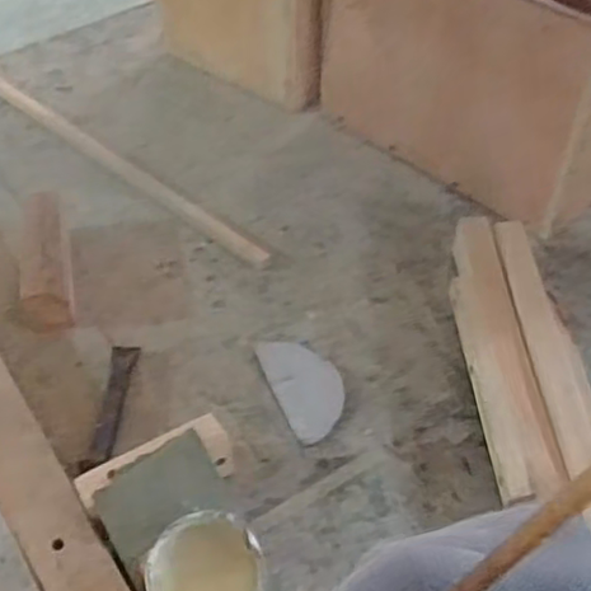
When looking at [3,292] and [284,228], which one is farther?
[284,228]

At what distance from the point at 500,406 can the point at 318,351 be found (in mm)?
180

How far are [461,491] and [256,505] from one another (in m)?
0.168

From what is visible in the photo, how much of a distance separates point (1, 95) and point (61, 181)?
0.215m

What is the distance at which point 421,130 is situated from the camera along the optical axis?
93.5 centimetres

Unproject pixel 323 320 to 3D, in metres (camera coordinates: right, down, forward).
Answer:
(0.027, 0.025, 0.807)

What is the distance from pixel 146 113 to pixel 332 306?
39.7 centimetres

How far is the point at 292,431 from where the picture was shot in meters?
0.715

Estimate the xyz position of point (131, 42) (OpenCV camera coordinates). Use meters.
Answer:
(-0.228, -0.350, 1.156)

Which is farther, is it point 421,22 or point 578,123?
point 421,22

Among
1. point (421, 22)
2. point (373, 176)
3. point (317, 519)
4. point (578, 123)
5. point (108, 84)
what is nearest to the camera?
point (317, 519)

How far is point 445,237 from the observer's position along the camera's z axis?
2.836 feet

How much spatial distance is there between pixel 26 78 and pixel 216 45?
260mm

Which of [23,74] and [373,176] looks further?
[23,74]

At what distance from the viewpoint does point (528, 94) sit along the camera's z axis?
2.618 feet

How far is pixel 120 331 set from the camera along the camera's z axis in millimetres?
786

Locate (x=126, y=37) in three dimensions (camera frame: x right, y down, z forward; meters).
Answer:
(-0.238, -0.362, 1.173)

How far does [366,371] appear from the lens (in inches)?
29.80

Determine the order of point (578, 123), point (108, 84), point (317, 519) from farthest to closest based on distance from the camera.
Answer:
point (108, 84) → point (578, 123) → point (317, 519)

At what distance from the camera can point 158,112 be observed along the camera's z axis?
3.426 ft

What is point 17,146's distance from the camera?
38.60 inches

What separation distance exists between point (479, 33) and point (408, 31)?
0.089 m

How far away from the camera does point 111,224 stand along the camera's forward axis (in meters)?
0.893
